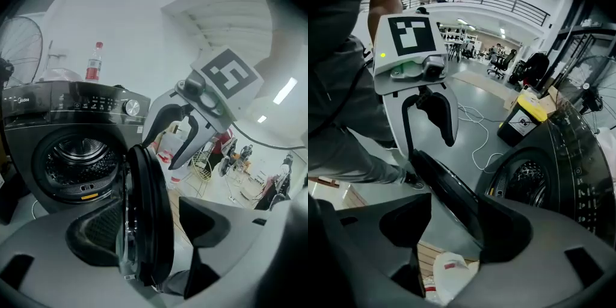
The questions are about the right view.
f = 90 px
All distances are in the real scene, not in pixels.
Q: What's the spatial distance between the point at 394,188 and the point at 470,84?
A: 2.244 m
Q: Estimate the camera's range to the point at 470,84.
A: 1.690 m
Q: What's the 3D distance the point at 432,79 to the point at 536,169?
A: 0.783 m
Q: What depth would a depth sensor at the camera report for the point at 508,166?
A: 0.542 m
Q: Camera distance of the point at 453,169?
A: 0.883 m
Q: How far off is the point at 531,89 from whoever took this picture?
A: 1.095 m
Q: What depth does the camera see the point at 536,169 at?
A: 0.568 m
